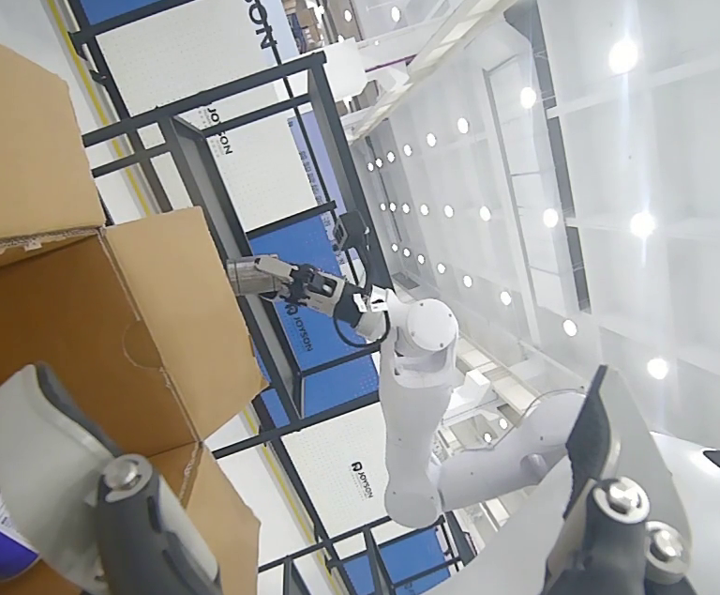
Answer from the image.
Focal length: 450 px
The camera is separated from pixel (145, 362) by 43.9 centimetres.
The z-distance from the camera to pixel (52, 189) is 32.0 centimetres.
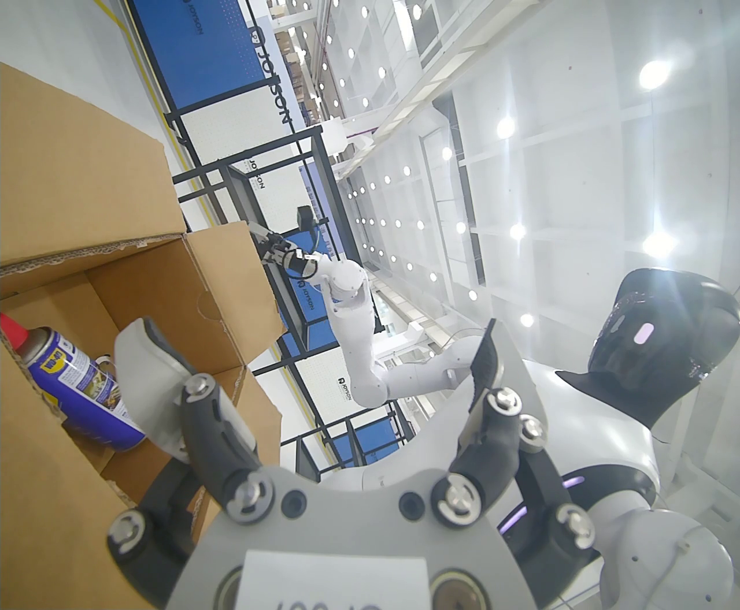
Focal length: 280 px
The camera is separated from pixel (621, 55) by 276.2 centimetres.
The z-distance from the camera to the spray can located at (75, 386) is 24.9 centimetres.
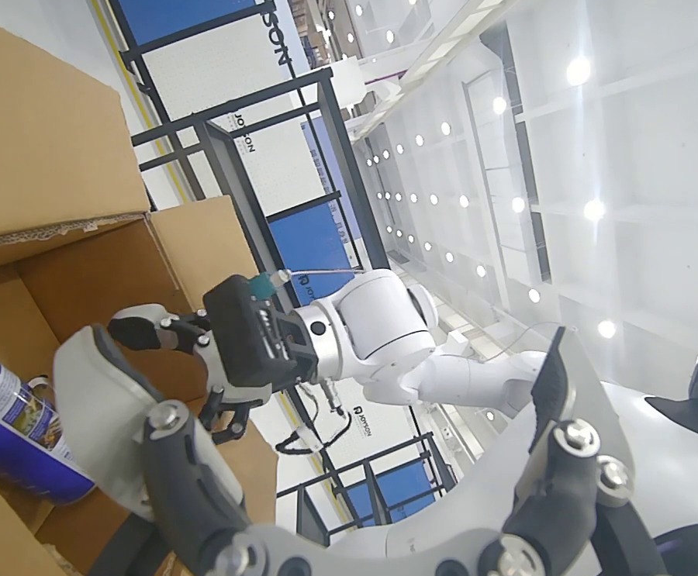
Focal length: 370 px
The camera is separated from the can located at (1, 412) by 26.1 centimetres.
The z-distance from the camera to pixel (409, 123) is 768.9 centimetres.
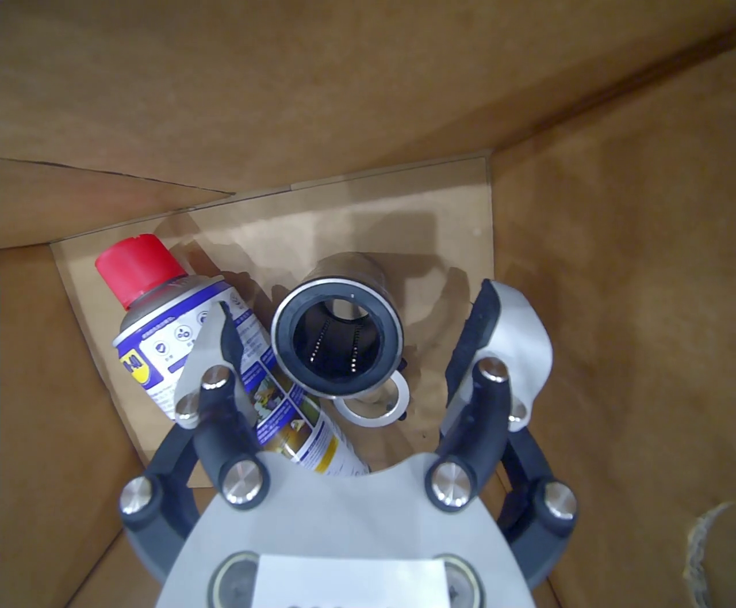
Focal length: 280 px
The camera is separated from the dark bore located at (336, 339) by 14.3 centimetres.
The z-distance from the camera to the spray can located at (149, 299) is 12.3 centimetres.
